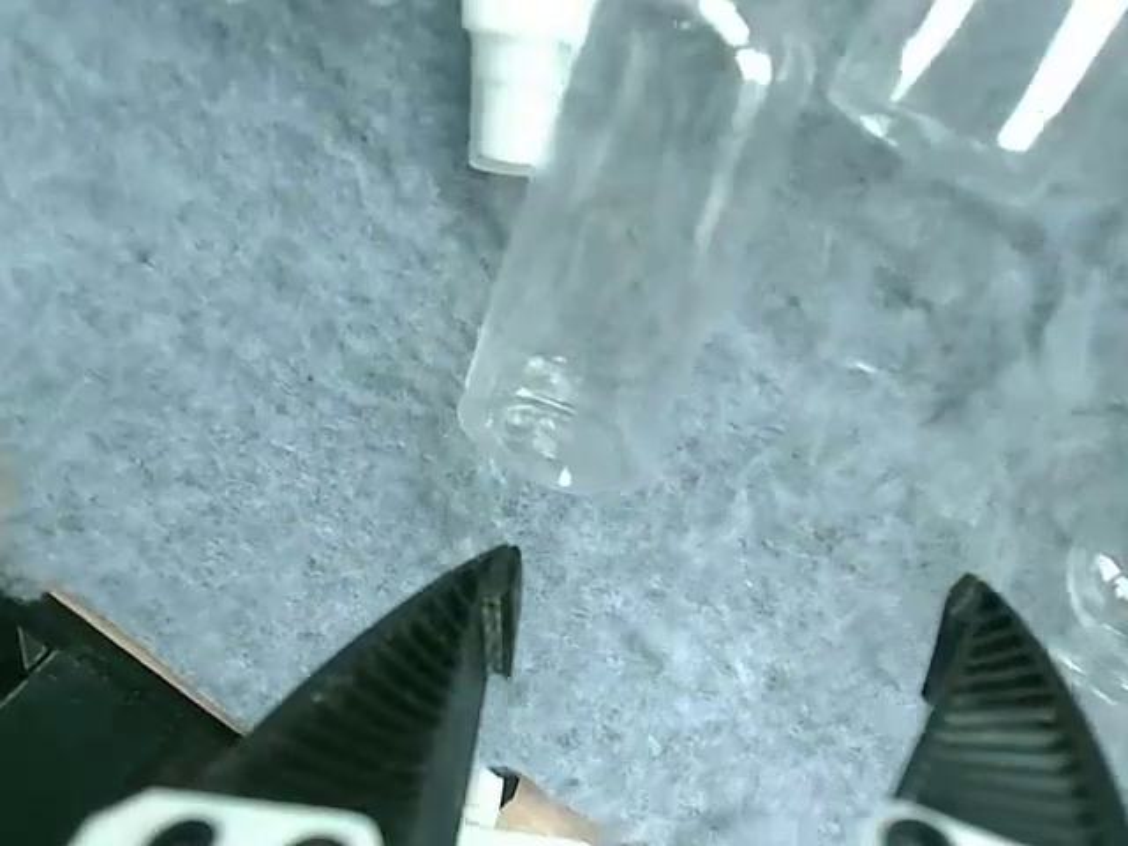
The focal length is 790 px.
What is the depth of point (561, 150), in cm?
16.7
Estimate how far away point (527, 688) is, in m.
0.209
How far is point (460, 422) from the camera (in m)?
0.186
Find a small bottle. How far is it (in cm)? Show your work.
Pixel: (644, 207)
Edge pixels: (525, 200), (742, 275)
Span in pixels = √((742 − 525)² + (275 − 200)²) = 230 px
Physical span ≈ 5.0 cm
Distance from the camera = focal length × physical span / span in pixels = 790 × 5.0 / 230 = 17.2 cm
